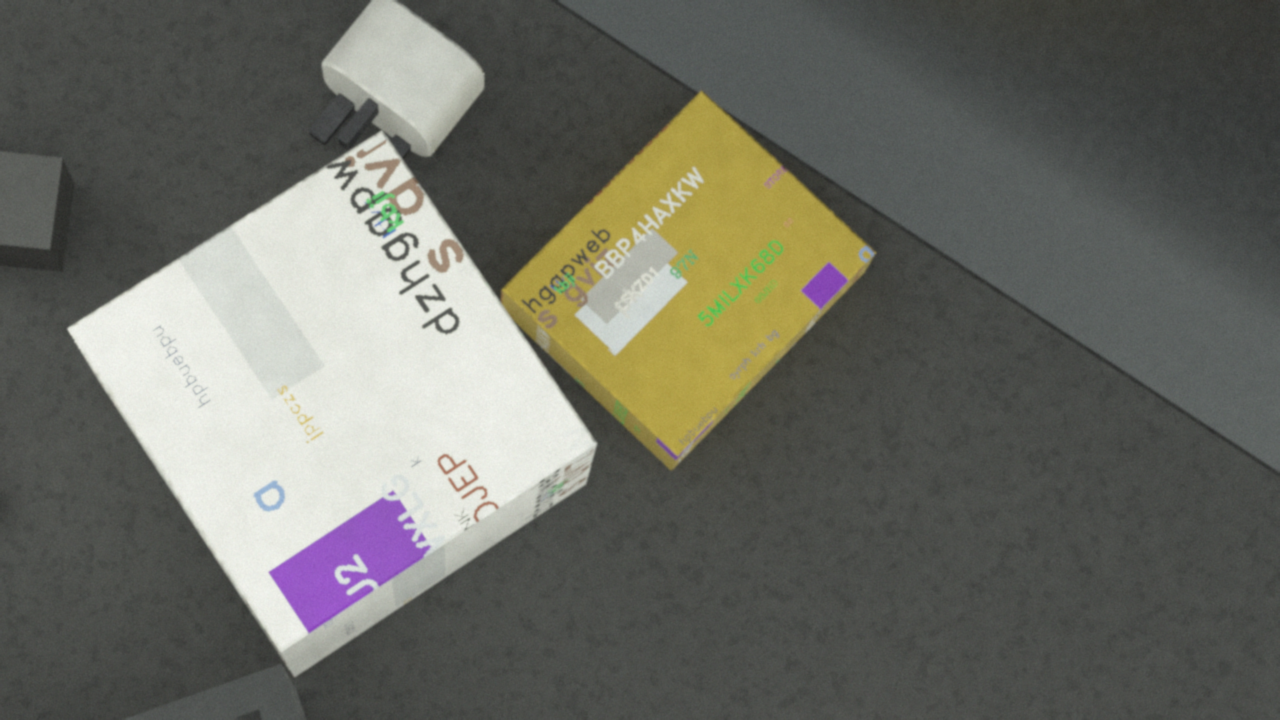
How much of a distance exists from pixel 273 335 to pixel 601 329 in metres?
0.106

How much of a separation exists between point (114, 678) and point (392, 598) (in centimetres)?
9.1

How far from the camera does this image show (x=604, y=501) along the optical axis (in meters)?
0.880

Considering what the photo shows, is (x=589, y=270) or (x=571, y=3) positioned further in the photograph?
(x=571, y=3)

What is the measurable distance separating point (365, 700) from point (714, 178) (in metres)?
0.190

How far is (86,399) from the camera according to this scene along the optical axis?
2.875ft

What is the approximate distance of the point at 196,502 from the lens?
2.625ft

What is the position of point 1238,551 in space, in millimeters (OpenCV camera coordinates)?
(186, 59, 890)

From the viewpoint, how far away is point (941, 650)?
87.7cm

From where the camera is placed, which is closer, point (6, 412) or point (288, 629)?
point (288, 629)

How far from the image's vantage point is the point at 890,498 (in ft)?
2.907

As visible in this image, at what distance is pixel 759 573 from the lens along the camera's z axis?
34.59 inches

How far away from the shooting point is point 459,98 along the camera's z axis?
87.6 cm

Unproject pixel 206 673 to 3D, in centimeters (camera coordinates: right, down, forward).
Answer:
(-13.0, 9.4, 86.2)

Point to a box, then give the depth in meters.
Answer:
(686, 279), 0.869 meters

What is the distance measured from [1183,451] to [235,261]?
0.301 m

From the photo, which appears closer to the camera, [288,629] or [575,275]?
[288,629]

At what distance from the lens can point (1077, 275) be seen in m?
0.968
